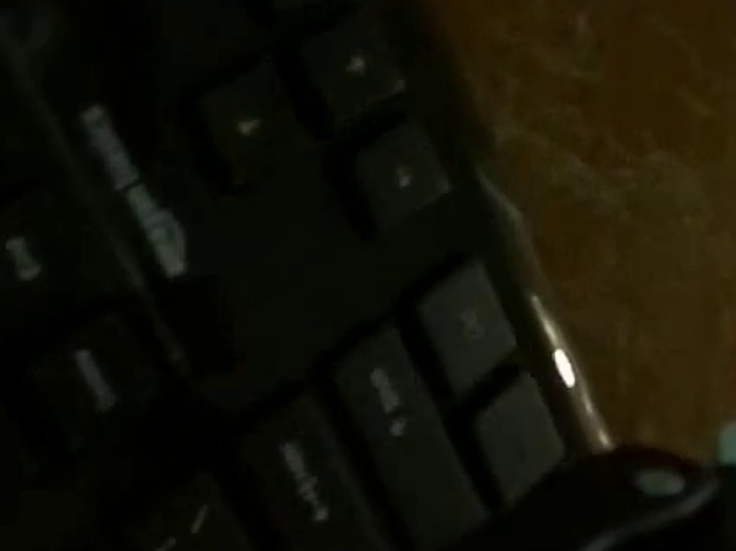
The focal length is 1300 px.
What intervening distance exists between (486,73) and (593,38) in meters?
0.03

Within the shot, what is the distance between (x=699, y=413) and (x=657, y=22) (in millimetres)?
86

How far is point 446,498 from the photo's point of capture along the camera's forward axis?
22.2 cm

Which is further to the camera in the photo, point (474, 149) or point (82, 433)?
point (474, 149)

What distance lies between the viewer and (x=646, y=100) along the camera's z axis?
0.876ft

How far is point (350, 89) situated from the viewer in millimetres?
208

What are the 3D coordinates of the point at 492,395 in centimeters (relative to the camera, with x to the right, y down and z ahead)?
(2.2, 2.1, 22.8)

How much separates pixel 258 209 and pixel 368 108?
2.5cm

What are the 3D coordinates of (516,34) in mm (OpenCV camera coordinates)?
(29, -46, 248)

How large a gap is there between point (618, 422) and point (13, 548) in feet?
0.43

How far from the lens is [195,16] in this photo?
195mm

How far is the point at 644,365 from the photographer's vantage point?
0.27 metres

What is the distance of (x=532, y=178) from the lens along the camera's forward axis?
0.25 metres

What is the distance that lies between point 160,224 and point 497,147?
0.251ft

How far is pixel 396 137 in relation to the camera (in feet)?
0.70

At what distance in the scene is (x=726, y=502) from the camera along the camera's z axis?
0.399 ft

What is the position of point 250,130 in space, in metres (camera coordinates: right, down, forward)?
(-0.017, -0.022, 0.199)

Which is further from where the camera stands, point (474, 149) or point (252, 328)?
point (474, 149)

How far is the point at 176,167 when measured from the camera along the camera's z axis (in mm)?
194

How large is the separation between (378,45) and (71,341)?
0.07 m
